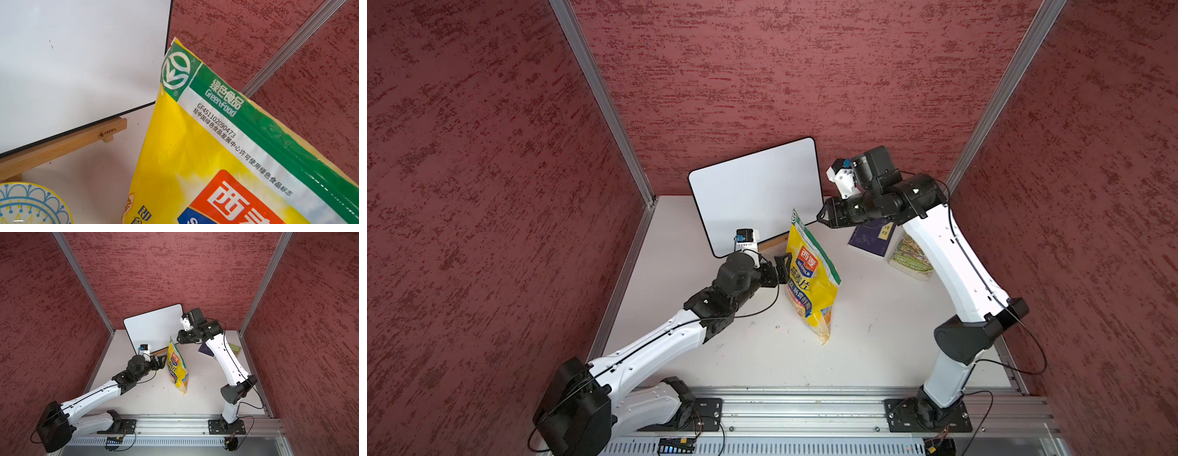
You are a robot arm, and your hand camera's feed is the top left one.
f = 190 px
(1) Relative to the camera, is the point at 112,43 farther off than the wooden stand at 59,149? Write 1 for yes and 0 for no.
Solution: 1
(2) When you look at this picture and think about how far things are from the camera, which would you say is nearer, the point at 16,94 or the point at 79,75?
Solution: The point at 16,94, I think.
(3) Is the point at 284,41 more distant from the camera than 400 millimetres? Write 1 for yes and 0 for no.
Solution: 1
